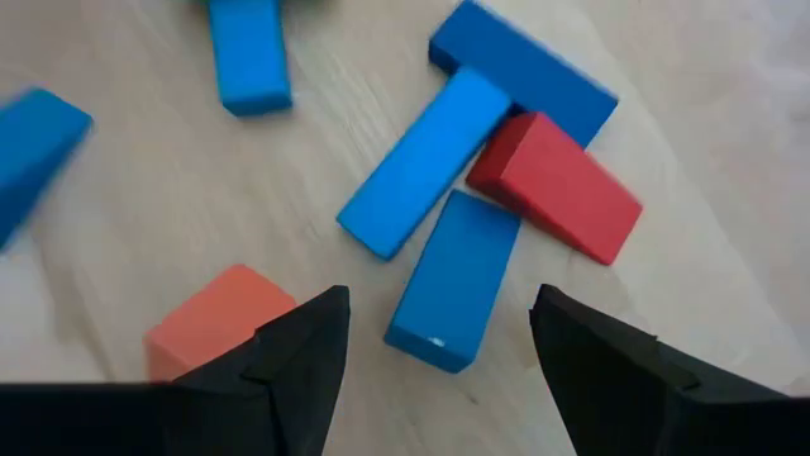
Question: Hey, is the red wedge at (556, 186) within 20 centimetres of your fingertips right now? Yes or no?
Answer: yes

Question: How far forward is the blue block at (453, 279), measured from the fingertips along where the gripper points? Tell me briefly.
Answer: Roughly 3.1 centimetres.

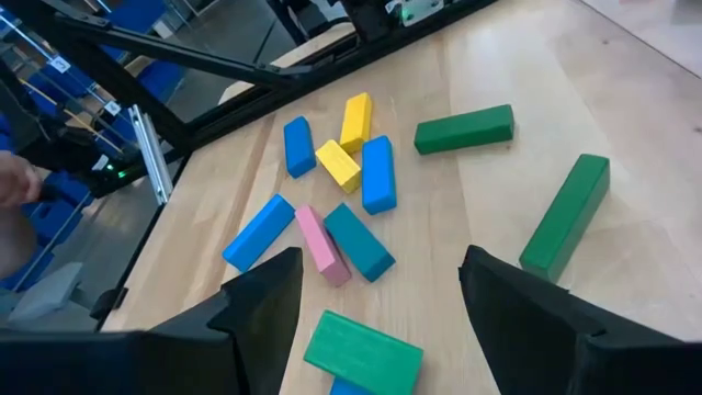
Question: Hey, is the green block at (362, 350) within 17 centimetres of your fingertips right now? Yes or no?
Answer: yes

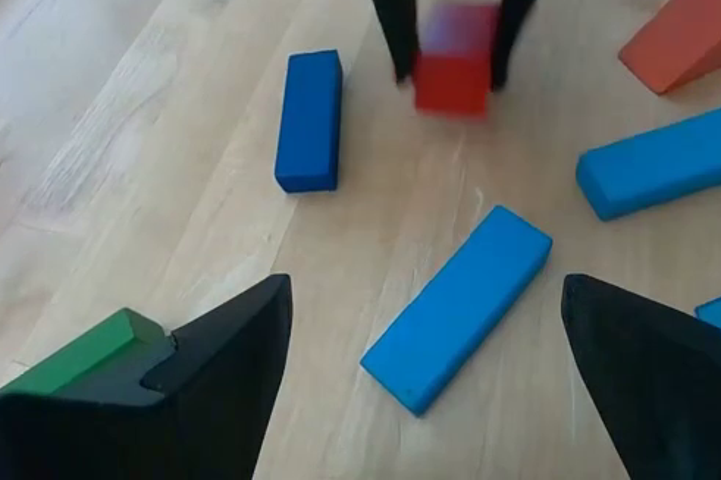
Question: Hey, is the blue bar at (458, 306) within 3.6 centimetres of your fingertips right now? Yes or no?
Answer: no

